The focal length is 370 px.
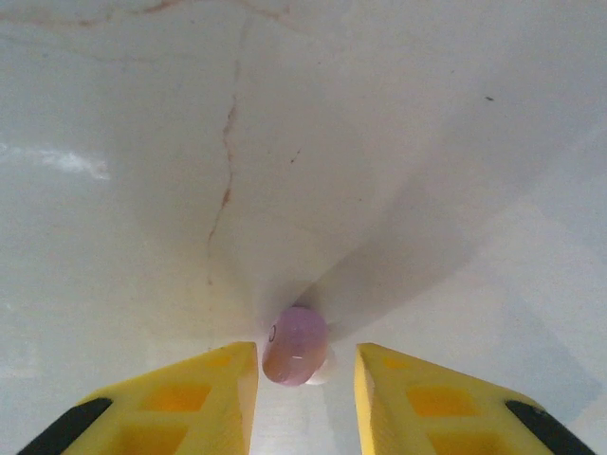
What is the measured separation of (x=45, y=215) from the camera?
7.1 cm

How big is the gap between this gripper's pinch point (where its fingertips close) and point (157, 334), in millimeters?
39

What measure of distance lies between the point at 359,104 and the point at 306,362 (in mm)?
62

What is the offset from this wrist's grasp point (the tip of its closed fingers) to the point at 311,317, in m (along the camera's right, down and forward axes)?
(0.001, -0.011, 0.002)

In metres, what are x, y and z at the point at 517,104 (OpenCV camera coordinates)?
(0.044, -0.025, 0.075)

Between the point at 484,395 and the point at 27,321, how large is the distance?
0.097m

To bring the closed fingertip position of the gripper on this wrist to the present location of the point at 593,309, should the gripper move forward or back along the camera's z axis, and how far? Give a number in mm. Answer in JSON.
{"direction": "forward", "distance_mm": 31}

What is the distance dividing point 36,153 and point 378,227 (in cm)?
7.0

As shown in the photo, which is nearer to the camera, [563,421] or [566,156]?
[566,156]

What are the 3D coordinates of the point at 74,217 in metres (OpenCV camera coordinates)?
(-0.044, -0.002, 0.072)

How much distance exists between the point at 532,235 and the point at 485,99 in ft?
0.148

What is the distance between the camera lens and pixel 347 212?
83 mm

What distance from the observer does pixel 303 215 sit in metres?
0.081

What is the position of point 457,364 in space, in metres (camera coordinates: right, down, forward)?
(0.055, 0.049, 0.130)

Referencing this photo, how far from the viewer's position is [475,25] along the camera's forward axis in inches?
2.55

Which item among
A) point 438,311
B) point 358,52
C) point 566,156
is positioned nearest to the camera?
point 358,52

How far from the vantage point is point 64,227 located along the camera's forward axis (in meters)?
0.073

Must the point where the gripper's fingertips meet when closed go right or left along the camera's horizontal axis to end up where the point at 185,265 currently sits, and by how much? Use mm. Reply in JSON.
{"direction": "left", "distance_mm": 28}

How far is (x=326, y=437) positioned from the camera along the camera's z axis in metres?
0.143

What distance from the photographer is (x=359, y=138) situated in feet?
0.241

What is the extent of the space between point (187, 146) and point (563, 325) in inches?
5.36

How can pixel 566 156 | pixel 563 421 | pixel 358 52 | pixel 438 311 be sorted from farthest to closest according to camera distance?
pixel 563 421, pixel 438 311, pixel 566 156, pixel 358 52

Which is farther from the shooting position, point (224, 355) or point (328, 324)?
point (328, 324)

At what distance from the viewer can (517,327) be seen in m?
0.123

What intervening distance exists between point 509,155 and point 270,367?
7.6cm

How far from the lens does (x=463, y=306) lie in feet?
0.364
